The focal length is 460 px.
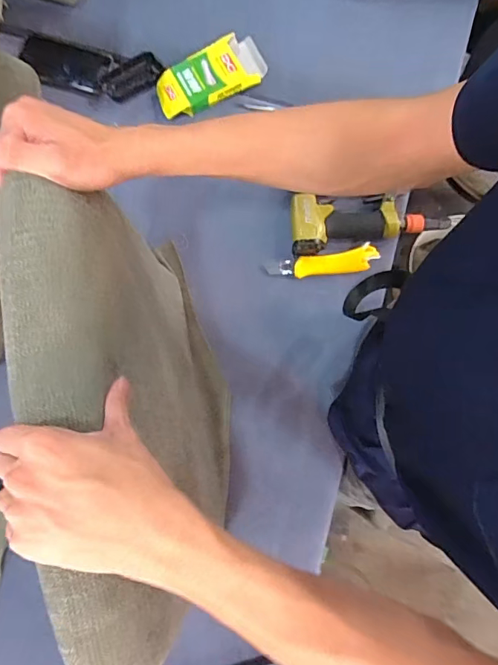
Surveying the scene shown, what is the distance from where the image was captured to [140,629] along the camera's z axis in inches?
12.46

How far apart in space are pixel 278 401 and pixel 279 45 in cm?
85.5

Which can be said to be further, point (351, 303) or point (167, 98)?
point (167, 98)

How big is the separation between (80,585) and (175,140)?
34.3cm

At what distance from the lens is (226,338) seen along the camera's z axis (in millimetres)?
742

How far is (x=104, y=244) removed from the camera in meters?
0.416

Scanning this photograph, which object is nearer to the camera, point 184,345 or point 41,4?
point 184,345

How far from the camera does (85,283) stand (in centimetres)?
36.1

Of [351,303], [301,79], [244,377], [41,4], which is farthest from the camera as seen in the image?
[301,79]

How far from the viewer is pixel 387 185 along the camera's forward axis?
39.9 cm

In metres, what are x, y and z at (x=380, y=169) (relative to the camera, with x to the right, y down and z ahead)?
(0.109, -0.135, 0.379)

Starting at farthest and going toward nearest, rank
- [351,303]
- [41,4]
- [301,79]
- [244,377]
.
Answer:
[301,79], [41,4], [244,377], [351,303]

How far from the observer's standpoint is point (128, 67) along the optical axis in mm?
810

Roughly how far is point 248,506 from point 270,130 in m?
0.583

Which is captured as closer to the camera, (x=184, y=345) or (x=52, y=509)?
(x=52, y=509)

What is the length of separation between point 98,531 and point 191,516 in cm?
5.5

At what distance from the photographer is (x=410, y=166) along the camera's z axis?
1.218ft

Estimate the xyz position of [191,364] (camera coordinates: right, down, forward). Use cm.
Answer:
(-8.7, 4.9, 69.2)

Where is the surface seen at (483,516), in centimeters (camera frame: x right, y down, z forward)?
(15.0, 11.7, 29.2)

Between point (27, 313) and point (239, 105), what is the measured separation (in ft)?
2.081

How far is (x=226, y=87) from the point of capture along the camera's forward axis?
0.783 meters

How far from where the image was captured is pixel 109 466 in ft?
0.948

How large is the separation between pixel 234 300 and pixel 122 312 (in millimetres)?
339
